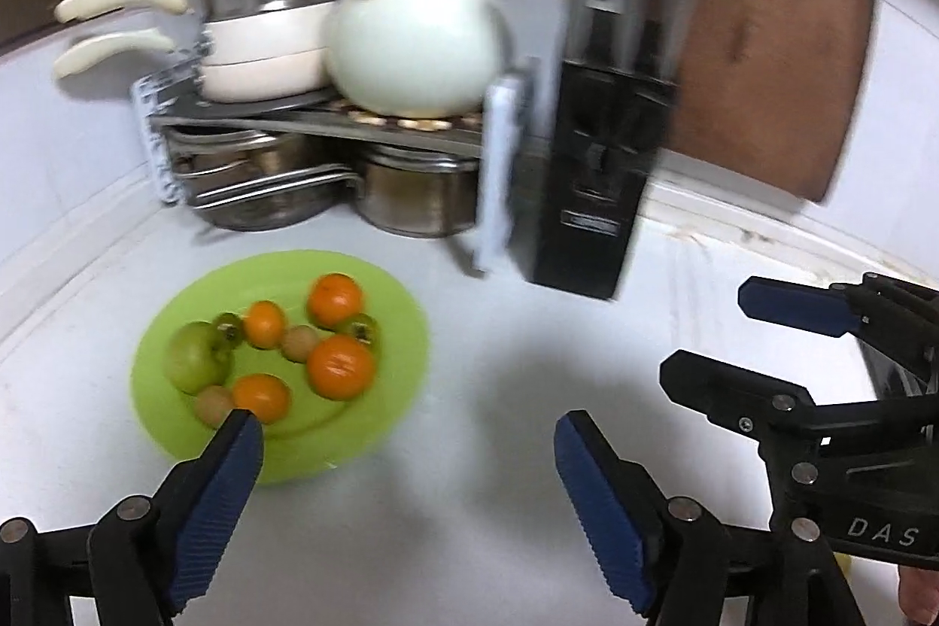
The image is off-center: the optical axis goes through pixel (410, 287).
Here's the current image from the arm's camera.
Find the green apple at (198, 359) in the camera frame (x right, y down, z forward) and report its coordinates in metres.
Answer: (-0.137, 0.042, 0.276)
